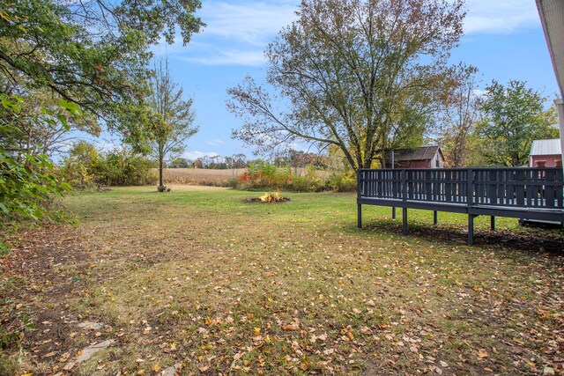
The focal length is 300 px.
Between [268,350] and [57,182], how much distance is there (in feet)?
7.78

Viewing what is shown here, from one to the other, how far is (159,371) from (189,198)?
13.3m

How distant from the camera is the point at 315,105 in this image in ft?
47.8

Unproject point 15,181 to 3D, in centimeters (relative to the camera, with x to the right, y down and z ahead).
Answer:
(-182, -4, 203)

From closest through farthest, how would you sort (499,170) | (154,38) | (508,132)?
1. (499,170)
2. (154,38)
3. (508,132)

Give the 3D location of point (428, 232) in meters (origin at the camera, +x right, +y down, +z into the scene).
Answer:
(3.38, 1.04, 6.86)

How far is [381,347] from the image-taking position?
2.59m

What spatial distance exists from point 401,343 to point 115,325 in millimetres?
2739

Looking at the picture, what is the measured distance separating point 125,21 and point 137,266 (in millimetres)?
7698

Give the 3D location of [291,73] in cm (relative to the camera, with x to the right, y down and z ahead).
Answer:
(47, -578, 1501)

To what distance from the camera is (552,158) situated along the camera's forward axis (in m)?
15.9

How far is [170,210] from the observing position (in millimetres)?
10727

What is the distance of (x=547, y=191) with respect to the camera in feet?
16.6

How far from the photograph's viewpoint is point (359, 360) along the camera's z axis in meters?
2.42

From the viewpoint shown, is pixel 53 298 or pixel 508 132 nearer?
pixel 53 298

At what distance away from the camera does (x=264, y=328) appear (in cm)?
288

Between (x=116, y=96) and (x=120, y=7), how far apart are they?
2.78 metres

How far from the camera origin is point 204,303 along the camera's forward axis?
3406 mm

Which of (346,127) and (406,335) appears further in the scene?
(346,127)

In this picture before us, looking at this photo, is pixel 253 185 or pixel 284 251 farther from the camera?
pixel 253 185

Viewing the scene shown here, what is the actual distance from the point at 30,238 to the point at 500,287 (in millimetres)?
8708

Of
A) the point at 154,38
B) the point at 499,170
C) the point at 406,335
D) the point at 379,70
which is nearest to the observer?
the point at 406,335

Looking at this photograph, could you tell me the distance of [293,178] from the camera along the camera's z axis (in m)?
20.7
